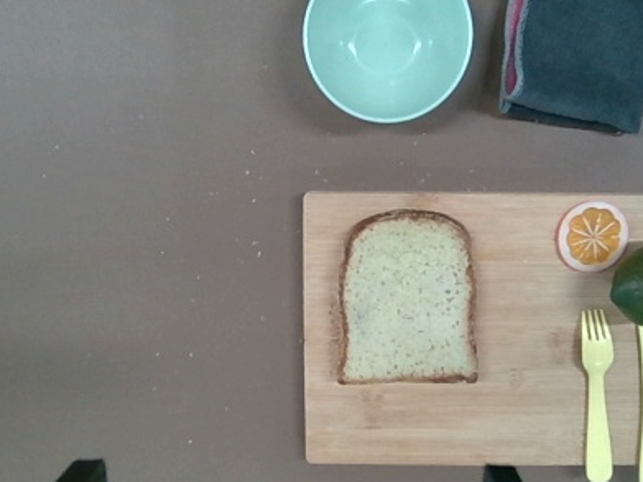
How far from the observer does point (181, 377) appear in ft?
1.847

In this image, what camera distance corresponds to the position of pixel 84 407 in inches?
22.55

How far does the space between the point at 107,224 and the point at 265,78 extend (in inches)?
7.10

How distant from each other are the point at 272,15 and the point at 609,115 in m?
0.273

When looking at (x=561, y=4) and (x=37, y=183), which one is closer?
(x=561, y=4)

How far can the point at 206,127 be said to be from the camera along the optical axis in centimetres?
52.2

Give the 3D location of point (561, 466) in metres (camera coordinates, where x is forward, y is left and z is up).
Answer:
(0.554, -0.213, -0.200)

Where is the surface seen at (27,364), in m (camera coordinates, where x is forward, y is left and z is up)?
(0.568, 0.260, -0.109)

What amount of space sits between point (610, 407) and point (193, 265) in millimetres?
377

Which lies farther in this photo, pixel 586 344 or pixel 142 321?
pixel 142 321

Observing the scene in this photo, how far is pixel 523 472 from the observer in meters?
0.563

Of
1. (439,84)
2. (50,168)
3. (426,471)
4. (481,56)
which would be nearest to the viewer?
(439,84)

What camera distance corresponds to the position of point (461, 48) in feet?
1.488

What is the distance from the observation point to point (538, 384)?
535 millimetres

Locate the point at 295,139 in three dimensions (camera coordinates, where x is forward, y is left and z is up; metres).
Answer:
(0.520, 0.021, 0.083)

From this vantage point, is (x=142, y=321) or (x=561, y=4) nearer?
(x=561, y=4)

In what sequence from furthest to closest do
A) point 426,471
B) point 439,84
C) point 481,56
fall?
1. point 426,471
2. point 481,56
3. point 439,84

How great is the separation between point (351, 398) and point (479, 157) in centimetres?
23.0

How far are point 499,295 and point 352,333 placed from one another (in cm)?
12.5

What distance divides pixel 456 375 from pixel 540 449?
0.338 ft

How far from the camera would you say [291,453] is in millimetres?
572

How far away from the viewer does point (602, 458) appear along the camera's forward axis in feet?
1.761

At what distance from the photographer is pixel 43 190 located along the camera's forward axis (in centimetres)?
53.8
